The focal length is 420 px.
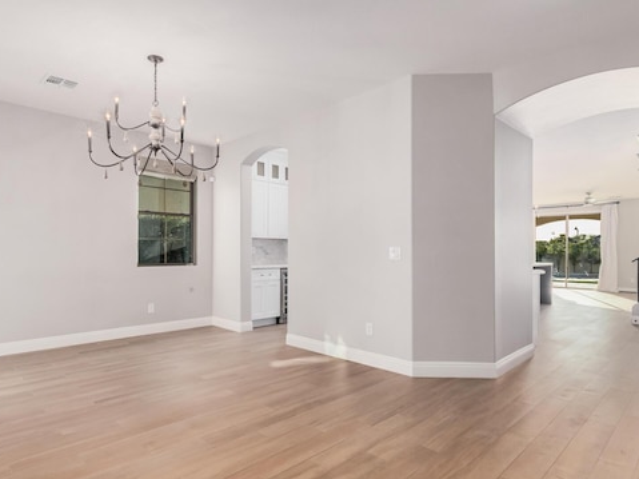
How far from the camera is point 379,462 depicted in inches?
88.3

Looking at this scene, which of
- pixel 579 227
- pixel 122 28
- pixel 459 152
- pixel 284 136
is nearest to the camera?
pixel 122 28

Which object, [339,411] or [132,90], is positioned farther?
[132,90]

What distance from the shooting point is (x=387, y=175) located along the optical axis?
162 inches

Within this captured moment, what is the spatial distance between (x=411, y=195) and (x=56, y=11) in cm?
307

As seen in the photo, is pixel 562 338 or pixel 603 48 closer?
pixel 603 48

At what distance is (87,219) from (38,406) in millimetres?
2660

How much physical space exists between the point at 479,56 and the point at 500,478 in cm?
307

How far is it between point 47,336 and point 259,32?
4027mm

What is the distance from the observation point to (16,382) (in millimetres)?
3355

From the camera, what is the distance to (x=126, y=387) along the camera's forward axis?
331cm

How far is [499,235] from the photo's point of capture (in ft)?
13.3

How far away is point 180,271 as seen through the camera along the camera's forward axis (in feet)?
19.3

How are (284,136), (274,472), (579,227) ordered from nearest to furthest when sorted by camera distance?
(274,472), (284,136), (579,227)

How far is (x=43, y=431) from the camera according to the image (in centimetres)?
245

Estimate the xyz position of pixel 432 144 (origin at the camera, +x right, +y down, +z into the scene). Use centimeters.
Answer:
(101, -85, 394)

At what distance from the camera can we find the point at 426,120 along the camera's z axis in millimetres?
3947

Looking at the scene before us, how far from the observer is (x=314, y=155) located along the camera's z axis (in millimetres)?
4811

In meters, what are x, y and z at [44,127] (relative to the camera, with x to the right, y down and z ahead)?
(-3.16, -1.29, 4.59)

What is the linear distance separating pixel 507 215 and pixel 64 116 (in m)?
4.99

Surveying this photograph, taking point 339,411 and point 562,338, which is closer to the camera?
point 339,411

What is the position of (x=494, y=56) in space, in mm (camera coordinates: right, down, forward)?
(1396, -1475, 3613)

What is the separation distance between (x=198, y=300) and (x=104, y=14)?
414cm
